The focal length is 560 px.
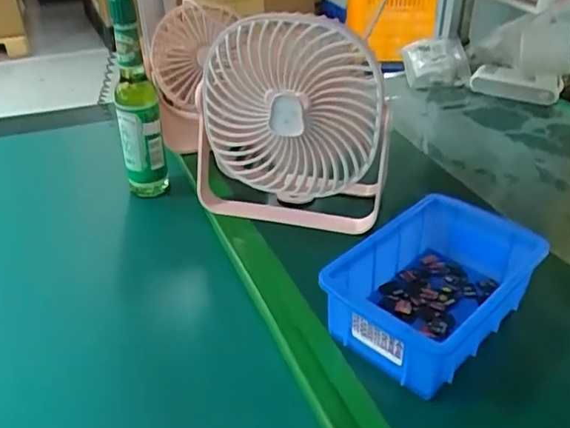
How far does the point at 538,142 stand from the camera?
605 millimetres

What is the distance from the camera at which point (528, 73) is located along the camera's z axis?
2.219 ft

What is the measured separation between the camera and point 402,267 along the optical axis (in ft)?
1.392

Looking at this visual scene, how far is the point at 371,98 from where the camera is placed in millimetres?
419

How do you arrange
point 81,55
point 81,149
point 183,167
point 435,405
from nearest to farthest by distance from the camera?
point 435,405 < point 183,167 < point 81,149 < point 81,55

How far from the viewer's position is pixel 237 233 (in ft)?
1.596

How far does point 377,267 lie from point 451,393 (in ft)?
0.325

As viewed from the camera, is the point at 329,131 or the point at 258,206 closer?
the point at 329,131

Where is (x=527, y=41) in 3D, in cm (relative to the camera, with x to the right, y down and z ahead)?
(29.6, -21.0, 67.5)

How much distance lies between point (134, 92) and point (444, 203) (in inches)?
11.17

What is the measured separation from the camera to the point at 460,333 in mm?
314

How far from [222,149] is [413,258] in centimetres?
18.8

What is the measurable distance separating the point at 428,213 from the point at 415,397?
0.449 ft

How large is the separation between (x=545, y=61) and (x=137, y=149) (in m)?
0.490

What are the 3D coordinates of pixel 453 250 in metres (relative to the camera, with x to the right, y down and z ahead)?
(0.128, 0.028, 0.422)

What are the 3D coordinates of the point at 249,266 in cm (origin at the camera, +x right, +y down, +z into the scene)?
(-3.0, 4.5, 47.9)

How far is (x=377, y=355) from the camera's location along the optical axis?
1.161 ft

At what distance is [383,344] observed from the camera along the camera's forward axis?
0.346 metres

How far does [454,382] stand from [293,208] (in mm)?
215

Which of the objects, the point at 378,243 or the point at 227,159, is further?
the point at 227,159

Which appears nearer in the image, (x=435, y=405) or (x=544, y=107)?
(x=435, y=405)

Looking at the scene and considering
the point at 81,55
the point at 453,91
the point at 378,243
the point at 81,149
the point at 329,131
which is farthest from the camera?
the point at 81,55

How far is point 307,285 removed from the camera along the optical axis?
1.571 feet
